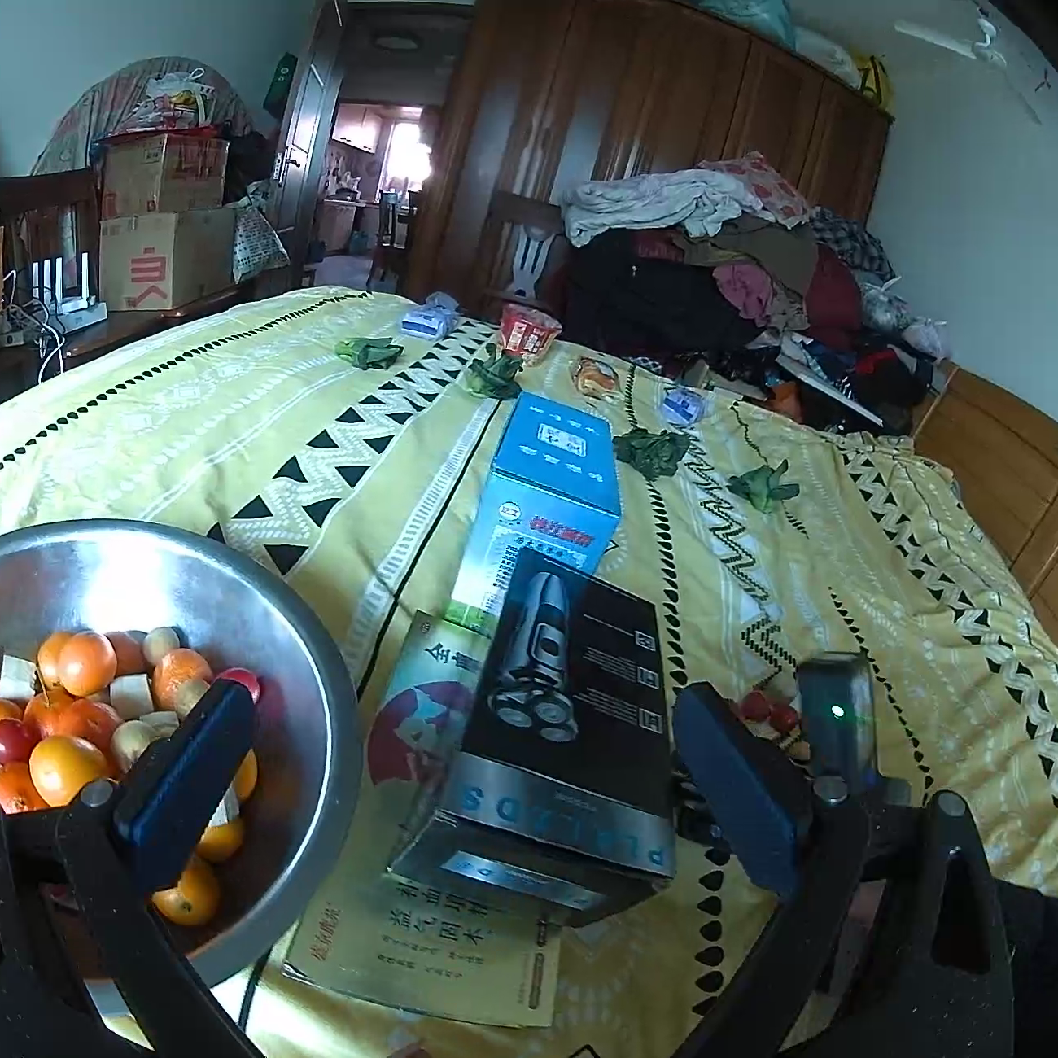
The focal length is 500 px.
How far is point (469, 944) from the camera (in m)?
0.165
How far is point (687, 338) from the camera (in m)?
1.379
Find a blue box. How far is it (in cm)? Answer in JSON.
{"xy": [548, 497], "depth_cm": 28.2}
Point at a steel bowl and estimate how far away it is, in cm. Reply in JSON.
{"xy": [308, 817], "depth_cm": 16.9}
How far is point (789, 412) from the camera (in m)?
1.313
